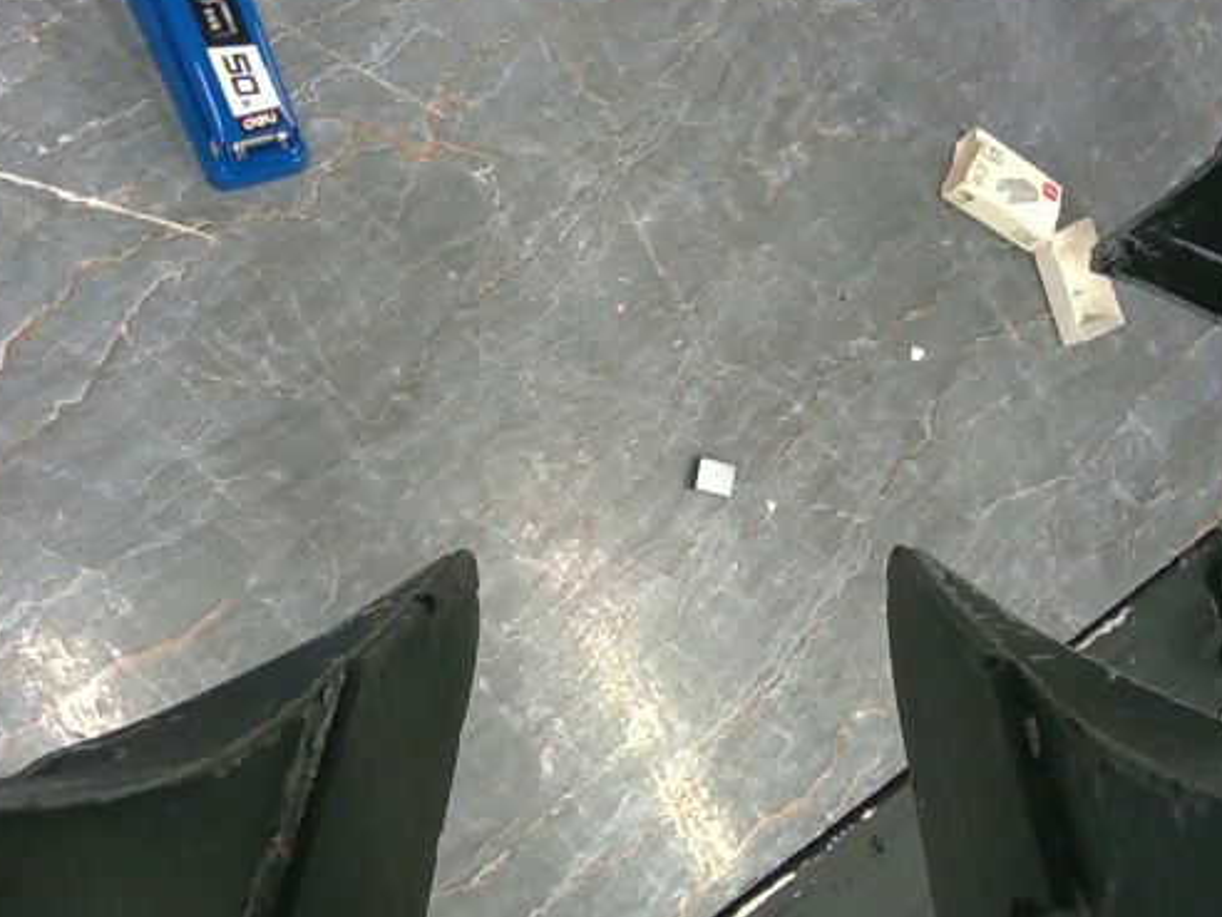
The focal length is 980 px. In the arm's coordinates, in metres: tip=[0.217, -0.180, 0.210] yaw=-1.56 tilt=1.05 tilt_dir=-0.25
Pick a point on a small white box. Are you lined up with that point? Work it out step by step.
Small white box: at (989, 185)
Where the gripper would land if lowered straight down: (446, 570)
Gap right in the picture ≈ 0.228 m
Gap up in the picture ≈ 0.167 m
Picture right, in the arm's axes = (cos(yaw), sin(yaw)) = (cos(-1.56), sin(-1.56)) = (0.011, -1.000)
Picture up, in the arm's axes = (-sin(yaw), cos(yaw)) = (1.000, 0.011)
Move = gap right × picture right + gap up × picture up = 0.228 × (0.011, -1.000) + 0.167 × (1.000, 0.011) = (0.170, -0.226) m
Goal = tip + move = (0.217, -0.180) + (0.170, -0.226) = (0.387, -0.406) m
Length of the move = √(0.170² + (-0.226)²) = 0.283 m
Lined up (within 0.02 m)? 0.283 ≥ 0.02, so no
